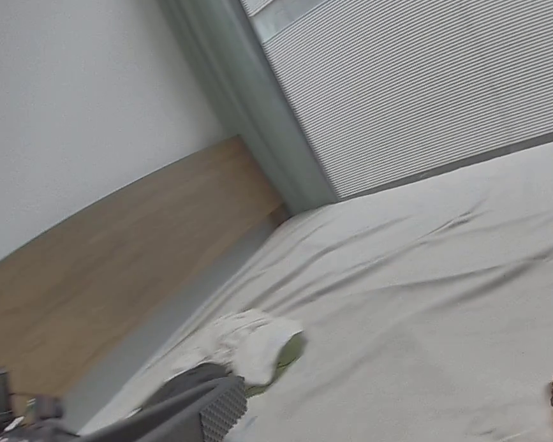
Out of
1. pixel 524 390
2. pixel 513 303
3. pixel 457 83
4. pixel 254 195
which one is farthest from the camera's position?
pixel 254 195

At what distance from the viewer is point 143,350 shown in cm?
110.5

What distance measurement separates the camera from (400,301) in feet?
1.895

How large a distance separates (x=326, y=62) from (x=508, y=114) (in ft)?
2.571

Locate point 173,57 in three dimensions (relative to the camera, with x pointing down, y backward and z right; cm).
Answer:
(-75.4, -154.2, -52.6)

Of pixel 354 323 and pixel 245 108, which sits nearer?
pixel 354 323

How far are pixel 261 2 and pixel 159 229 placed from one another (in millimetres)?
1067

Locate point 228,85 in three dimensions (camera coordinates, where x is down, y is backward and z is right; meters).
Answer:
(-0.592, -1.475, -0.239)

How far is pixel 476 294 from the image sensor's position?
18.08 inches

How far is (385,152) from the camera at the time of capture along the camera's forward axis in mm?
1353

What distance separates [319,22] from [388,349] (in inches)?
51.33

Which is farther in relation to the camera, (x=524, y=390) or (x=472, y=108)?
(x=472, y=108)

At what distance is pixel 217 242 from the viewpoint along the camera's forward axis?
1379mm

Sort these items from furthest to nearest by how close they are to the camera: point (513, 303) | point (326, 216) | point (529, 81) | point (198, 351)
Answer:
point (326, 216), point (529, 81), point (198, 351), point (513, 303)

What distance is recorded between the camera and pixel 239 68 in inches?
54.66

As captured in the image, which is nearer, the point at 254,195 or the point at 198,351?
the point at 198,351

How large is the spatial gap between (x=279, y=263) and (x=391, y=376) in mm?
722

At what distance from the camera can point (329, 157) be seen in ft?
5.046

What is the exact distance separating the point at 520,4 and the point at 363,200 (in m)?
0.952

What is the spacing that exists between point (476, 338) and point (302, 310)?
43.6 centimetres

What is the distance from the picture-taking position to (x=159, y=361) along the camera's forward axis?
987mm

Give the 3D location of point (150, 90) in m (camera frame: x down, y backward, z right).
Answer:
(-0.547, -1.435, -0.571)

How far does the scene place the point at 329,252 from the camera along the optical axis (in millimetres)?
989
